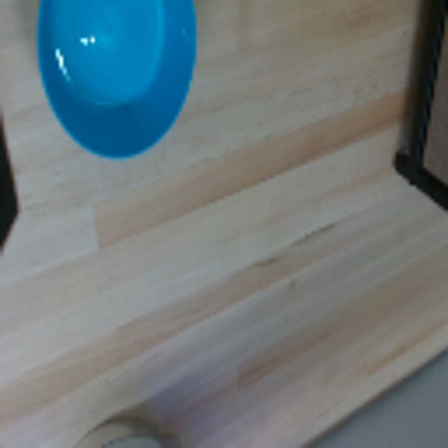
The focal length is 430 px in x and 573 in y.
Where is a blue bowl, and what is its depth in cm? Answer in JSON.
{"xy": [117, 75], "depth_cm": 35.7}
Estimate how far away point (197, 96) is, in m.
0.402
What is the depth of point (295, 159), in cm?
48.5
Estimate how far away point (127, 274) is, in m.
0.427
